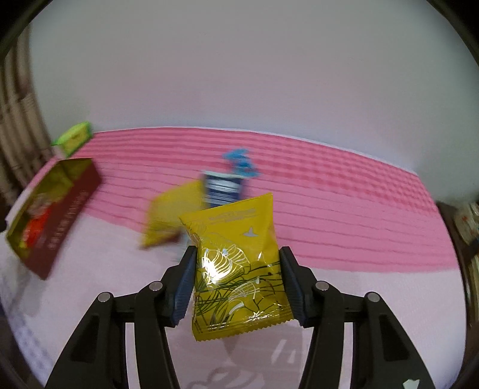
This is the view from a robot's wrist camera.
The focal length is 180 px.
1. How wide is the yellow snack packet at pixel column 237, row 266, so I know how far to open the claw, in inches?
About 2.0in, judging by the image.
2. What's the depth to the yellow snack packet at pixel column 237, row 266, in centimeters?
Close to 10.1cm.
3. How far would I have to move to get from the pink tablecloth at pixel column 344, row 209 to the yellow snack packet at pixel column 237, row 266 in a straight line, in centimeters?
Approximately 22.1cm.
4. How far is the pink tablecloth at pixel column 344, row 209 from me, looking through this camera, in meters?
Around 0.249m.
